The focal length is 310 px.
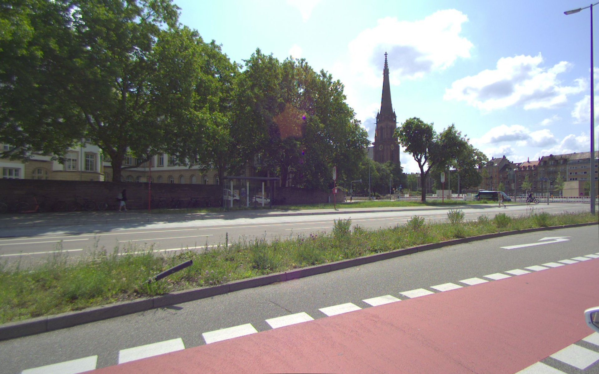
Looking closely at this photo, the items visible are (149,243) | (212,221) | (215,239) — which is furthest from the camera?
(212,221)

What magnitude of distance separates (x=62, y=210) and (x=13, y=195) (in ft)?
9.54

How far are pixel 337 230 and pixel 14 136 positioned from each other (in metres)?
25.0

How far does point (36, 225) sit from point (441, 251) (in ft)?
58.8

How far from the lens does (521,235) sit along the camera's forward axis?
10.2m

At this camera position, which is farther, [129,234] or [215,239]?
[129,234]

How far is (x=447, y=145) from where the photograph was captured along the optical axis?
3903 centimetres

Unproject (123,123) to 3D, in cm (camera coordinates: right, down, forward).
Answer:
(-1254, -446, 2160)

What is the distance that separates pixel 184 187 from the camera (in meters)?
29.2

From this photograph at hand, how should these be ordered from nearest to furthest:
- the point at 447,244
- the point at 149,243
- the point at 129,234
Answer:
the point at 447,244
the point at 149,243
the point at 129,234

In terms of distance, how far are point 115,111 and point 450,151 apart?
36376 mm

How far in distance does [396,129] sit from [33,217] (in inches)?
1500

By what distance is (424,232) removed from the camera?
29.0 feet

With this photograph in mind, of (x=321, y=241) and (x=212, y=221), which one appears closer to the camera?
(x=321, y=241)

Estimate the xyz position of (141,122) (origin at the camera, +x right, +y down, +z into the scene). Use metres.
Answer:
(-11.28, -4.54, 21.57)

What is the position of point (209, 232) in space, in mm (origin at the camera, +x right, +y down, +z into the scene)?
(-3525, 1575, 11684)

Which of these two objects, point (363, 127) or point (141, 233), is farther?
point (363, 127)

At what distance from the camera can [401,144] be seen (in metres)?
40.9

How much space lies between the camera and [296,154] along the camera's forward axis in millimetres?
33408

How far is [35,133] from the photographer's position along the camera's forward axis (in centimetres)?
2450

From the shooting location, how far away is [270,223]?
15221 millimetres

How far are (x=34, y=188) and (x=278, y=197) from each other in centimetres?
2481

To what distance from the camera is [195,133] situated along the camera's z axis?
22.5 metres
